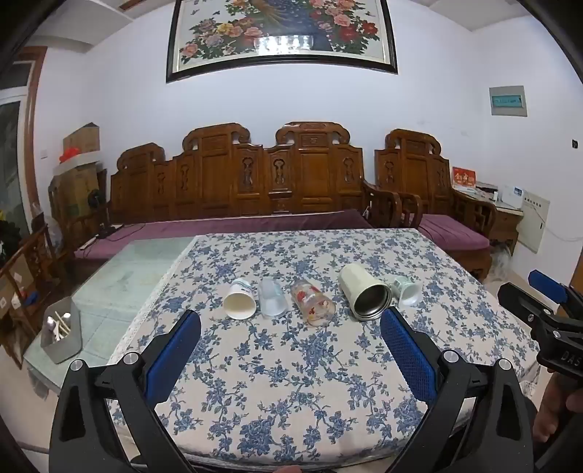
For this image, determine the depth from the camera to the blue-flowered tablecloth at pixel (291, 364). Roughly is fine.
14 in.

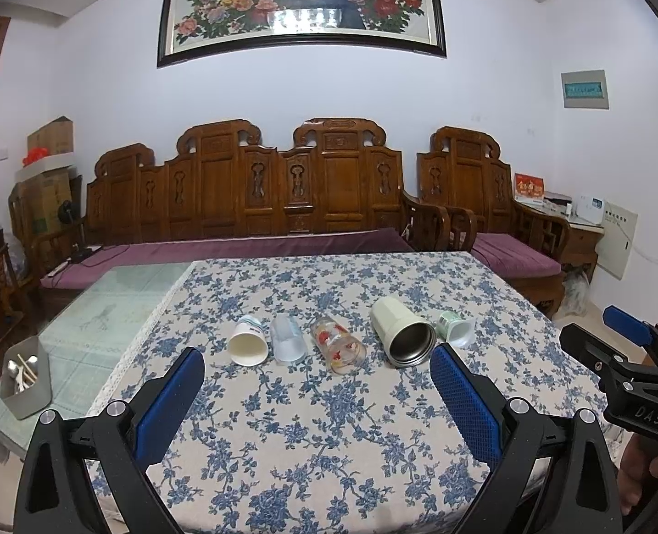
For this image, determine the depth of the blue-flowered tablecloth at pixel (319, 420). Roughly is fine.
14 in.

